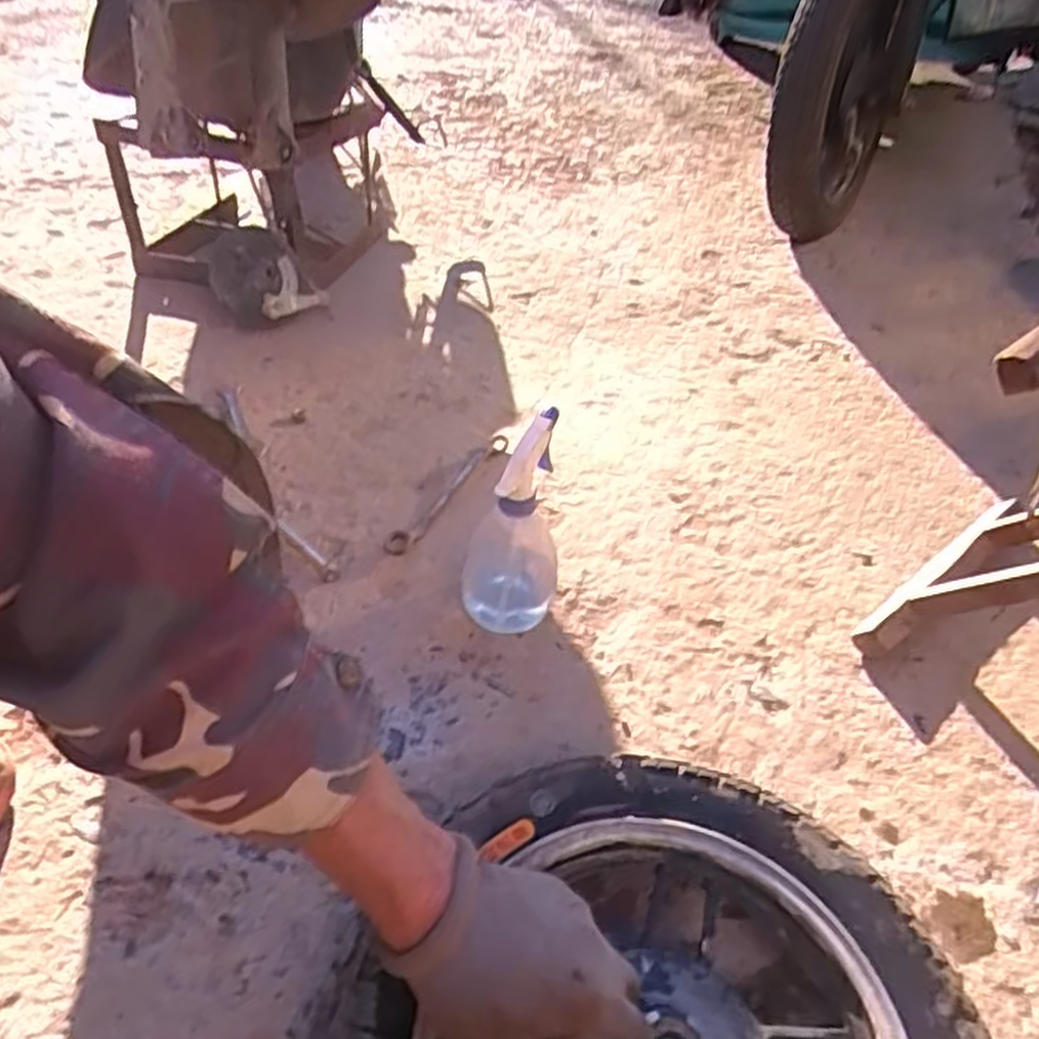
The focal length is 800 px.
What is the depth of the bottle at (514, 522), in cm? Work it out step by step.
Edge pixels: (530, 419), (530, 630)
True size across the line of sight ≈ 18.2 cm
Size in pixels = 630 - 419 = 211 px
Distance = focal length × true size / size in pixels = 800 × 18.2 / 211 = 69.0 cm
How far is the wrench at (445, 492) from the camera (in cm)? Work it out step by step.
Edge pixels: (502, 434), (385, 552)
True size across the line of sight ≈ 17.4 cm
Size in pixels = √((502 - 385)² + (552 - 434)²) = 166 px
Distance = focal length × true size / size in pixels = 800 × 17.4 / 166 = 83.9 cm
